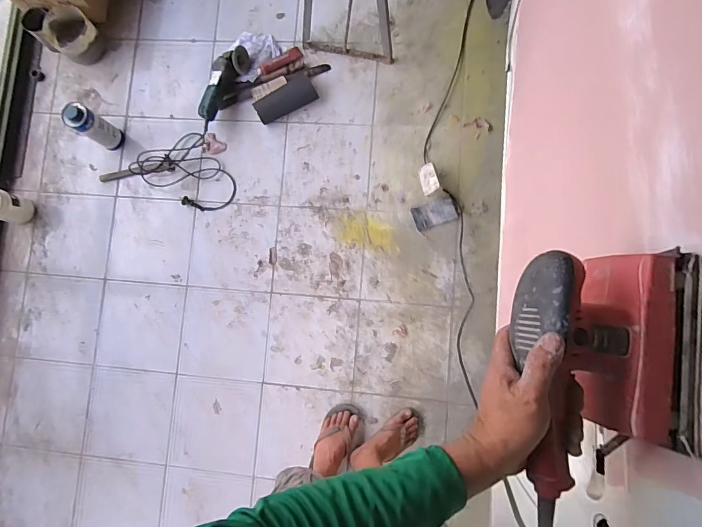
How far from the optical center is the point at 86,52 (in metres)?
1.45

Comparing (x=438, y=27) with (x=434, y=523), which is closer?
(x=434, y=523)

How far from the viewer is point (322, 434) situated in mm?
1325

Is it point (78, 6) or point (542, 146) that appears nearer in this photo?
point (542, 146)

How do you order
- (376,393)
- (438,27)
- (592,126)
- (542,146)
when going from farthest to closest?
(438,27), (376,393), (542,146), (592,126)

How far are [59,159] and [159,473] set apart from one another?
1.27 meters

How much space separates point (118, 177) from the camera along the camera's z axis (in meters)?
1.49

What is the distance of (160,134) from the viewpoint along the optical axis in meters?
1.47

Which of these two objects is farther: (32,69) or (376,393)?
(32,69)

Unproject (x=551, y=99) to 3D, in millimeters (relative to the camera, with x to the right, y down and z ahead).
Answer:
(341, -281, 706)

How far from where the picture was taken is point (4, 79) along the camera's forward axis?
1501mm

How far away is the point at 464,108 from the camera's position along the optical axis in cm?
144.2

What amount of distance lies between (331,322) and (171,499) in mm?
857

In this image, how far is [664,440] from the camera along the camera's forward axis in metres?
0.39

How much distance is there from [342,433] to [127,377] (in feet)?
2.64

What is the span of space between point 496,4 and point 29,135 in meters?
1.77

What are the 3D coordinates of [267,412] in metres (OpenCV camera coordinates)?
(-0.292, 0.516, 1.369)

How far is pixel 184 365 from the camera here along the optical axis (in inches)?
56.18

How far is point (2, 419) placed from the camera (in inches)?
60.26

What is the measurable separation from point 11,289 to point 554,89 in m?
1.92

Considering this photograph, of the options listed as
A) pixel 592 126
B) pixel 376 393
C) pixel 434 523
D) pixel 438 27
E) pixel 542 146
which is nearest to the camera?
pixel 434 523

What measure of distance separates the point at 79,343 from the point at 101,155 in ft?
2.41

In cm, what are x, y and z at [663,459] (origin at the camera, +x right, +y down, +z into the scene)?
(30.6, 19.3, 41.1)
